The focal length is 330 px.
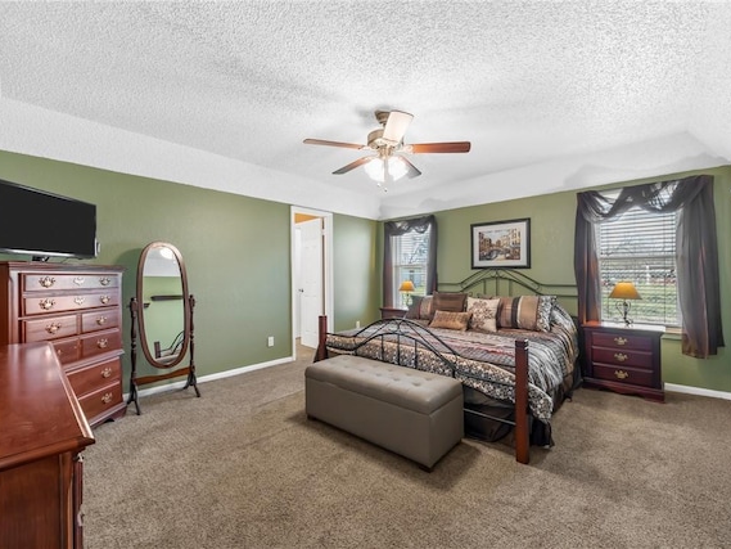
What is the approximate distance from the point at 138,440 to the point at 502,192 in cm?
495

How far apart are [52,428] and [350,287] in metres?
5.20

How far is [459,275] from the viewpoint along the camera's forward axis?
203 inches

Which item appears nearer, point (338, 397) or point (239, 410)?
point (338, 397)

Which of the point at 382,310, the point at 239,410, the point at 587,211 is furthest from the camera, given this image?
the point at 382,310

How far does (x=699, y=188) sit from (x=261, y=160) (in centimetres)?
486

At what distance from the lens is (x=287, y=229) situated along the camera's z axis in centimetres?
498

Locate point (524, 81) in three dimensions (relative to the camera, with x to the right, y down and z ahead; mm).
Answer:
(1219, -1467, 2486)

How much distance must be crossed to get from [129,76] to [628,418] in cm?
495

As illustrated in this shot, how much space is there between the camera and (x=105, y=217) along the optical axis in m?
3.49

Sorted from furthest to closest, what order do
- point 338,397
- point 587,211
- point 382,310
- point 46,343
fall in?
point 382,310
point 587,211
point 338,397
point 46,343

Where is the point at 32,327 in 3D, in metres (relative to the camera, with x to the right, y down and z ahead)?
(-2.40, 0.38, 2.50)

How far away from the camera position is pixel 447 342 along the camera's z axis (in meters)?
3.17

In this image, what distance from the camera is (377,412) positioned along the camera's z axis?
7.84 ft

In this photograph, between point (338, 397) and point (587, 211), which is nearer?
point (338, 397)

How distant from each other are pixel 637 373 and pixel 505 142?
2.79 m

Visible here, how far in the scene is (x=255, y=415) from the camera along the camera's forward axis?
311 cm

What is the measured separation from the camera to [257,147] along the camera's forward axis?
12.8 ft

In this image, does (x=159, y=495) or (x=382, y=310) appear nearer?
(x=159, y=495)

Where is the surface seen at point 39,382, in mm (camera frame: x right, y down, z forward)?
(-1003, 333, 1066)

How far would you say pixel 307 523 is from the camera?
1.76 metres

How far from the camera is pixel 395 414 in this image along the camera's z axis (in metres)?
2.28

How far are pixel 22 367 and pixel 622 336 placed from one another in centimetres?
451
